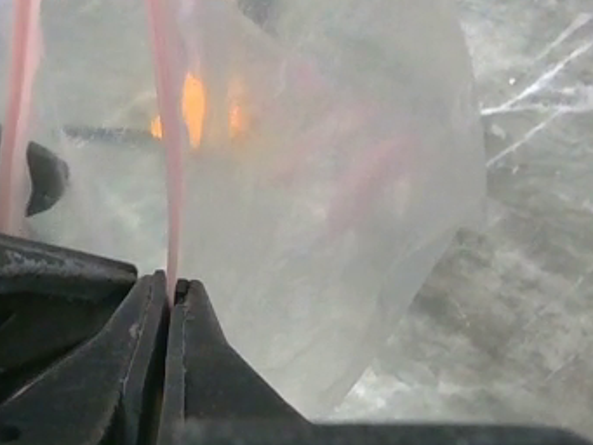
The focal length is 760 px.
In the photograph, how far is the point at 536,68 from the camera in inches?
16.48

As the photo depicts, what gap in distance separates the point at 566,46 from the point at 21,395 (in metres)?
0.391

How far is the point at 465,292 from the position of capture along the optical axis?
399mm

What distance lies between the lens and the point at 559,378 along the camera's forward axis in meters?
0.375

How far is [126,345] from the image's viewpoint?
10.4cm

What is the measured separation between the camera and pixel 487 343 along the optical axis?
0.389 metres

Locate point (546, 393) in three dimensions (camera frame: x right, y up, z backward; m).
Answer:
(0.116, -0.080, -0.375)

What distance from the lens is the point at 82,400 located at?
0.272ft

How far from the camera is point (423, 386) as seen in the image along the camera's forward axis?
393 mm

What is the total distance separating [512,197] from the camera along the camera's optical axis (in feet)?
1.328

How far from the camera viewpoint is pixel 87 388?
8.7 cm

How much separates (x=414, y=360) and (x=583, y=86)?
6.55 inches

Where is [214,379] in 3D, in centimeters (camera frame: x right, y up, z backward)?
(-1.0, -1.9, -9.2)

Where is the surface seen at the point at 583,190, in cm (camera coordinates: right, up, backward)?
(14.0, 1.6, -39.4)
